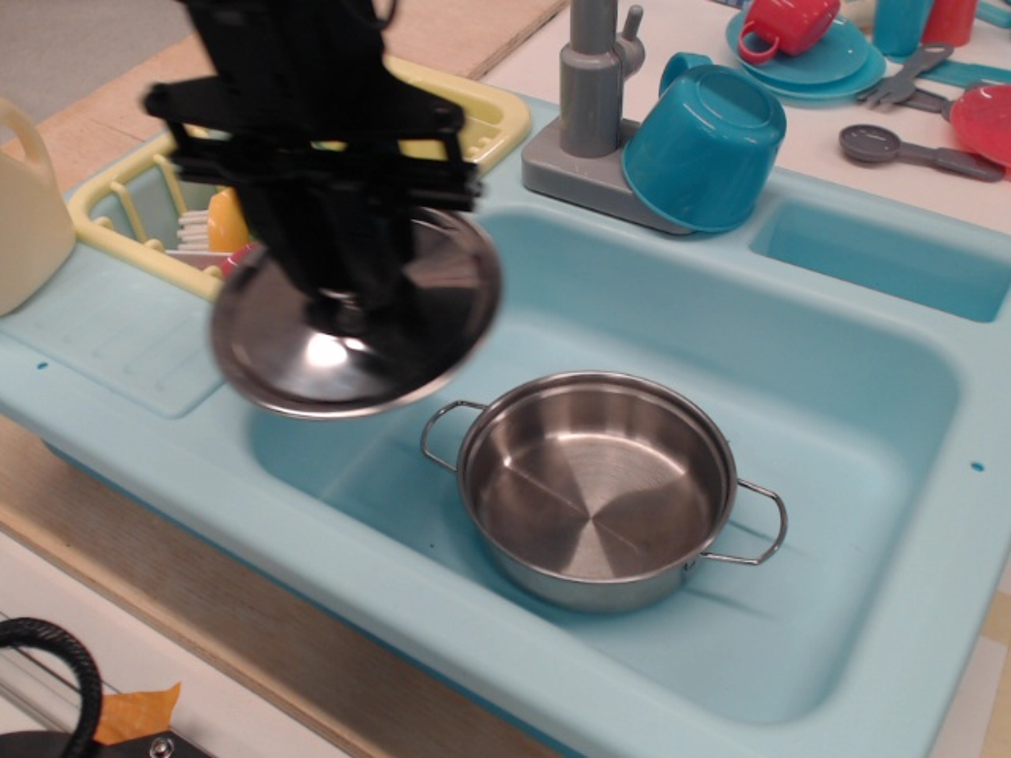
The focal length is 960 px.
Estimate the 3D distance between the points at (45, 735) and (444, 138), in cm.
19.7
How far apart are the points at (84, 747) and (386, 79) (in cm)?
20.3
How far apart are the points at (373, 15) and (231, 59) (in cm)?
4.7
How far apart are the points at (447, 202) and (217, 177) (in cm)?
7.9
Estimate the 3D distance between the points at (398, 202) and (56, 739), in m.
0.178
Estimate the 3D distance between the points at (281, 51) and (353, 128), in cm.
2.7
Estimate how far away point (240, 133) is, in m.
0.272
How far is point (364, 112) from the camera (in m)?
0.264
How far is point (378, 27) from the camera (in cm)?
28.0
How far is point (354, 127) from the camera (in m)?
0.260
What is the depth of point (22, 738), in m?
0.265
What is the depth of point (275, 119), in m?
0.263
